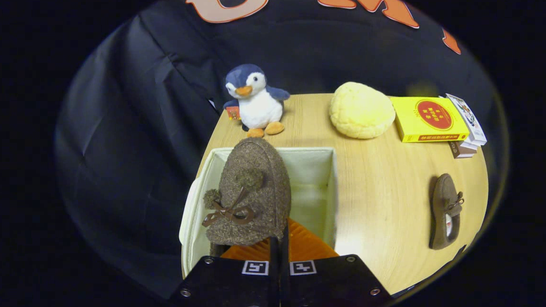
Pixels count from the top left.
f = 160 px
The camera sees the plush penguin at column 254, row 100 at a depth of 15 inches.
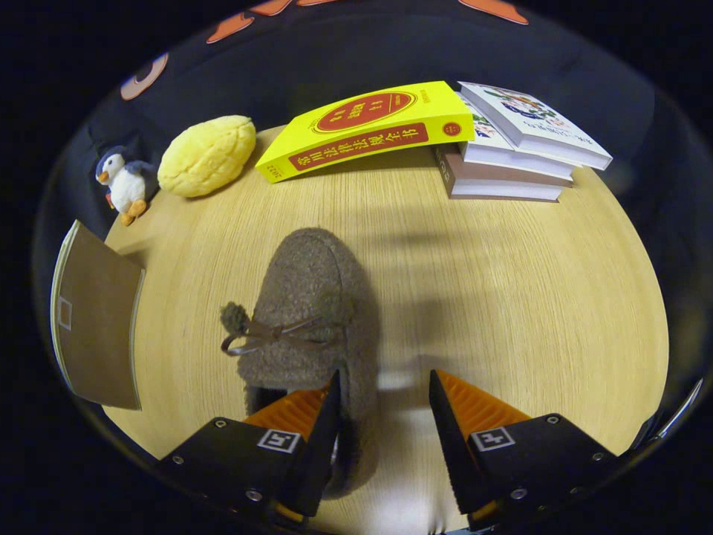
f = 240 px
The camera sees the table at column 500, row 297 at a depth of 7 inches.
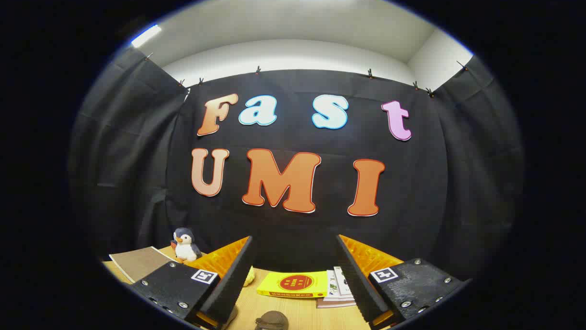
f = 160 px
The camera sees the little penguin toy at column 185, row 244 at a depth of 20 inches.
